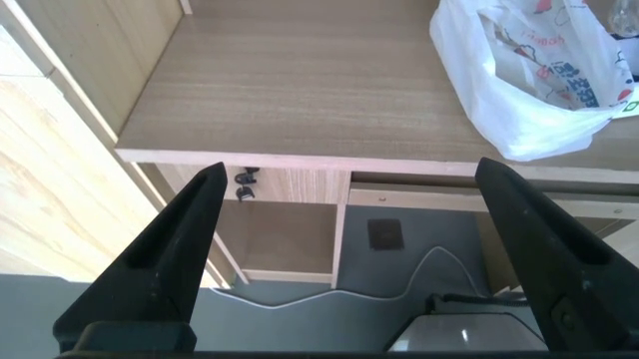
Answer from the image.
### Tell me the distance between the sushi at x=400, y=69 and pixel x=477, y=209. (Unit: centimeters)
not in the image

### Find how much deeper pixel x=546, y=98 is than pixel x=552, y=321 in this image. (Unit: centimeters)
37.4

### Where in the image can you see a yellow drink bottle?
not in this picture

### Find the bag. Give the pixel, then the depth in centimeters.
x=528, y=69, 47.4 cm

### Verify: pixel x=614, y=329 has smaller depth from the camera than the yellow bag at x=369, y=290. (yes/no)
not in view

### Is pixel x=489, y=230 nearer than 60 cm to the camera or not? (yes/no)
no

